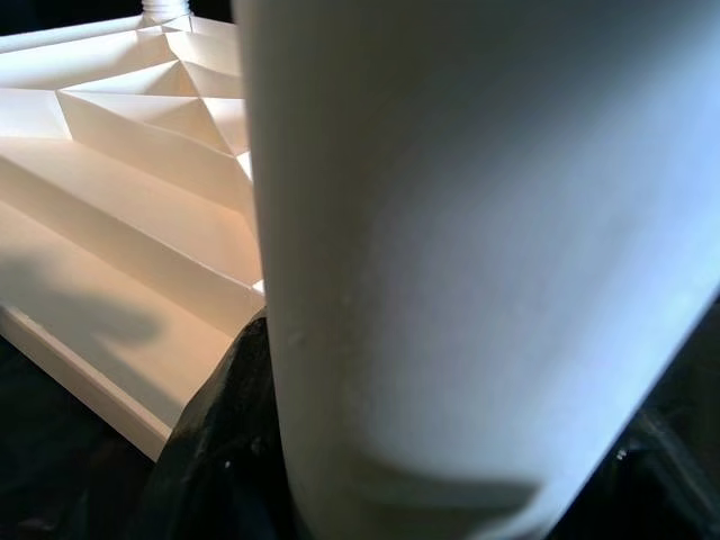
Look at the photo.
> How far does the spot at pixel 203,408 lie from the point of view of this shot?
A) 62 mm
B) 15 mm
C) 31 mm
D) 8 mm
A) 62 mm
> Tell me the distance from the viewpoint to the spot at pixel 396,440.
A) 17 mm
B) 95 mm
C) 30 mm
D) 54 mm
D) 54 mm
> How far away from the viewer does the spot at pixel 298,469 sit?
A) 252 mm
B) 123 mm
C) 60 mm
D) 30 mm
C) 60 mm
